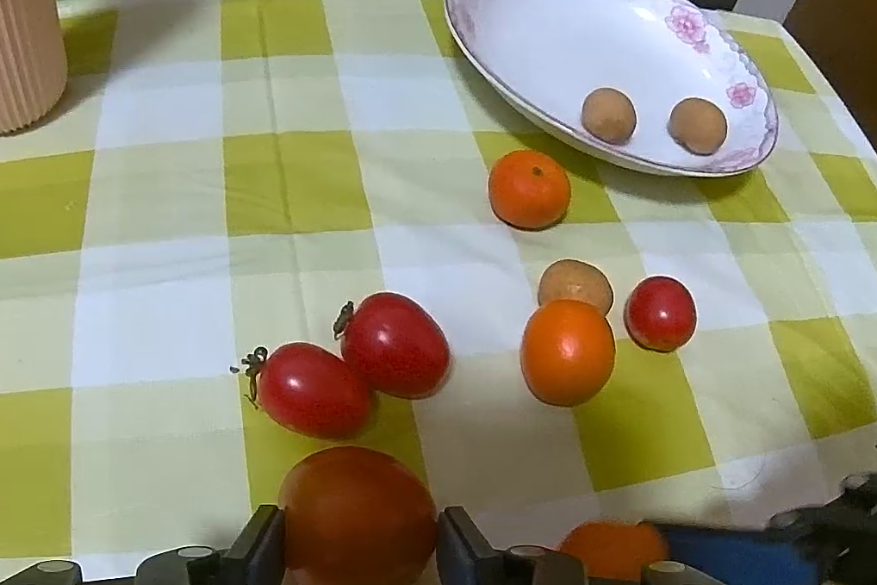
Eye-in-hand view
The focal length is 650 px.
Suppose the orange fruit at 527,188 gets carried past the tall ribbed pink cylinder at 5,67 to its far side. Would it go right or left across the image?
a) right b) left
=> b
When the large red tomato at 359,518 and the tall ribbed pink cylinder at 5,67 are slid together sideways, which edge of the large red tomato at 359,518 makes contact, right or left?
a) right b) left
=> b
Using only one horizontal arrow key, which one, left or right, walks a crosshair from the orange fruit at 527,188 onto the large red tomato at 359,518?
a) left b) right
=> a
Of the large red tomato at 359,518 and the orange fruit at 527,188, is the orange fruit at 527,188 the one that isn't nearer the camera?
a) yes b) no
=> a
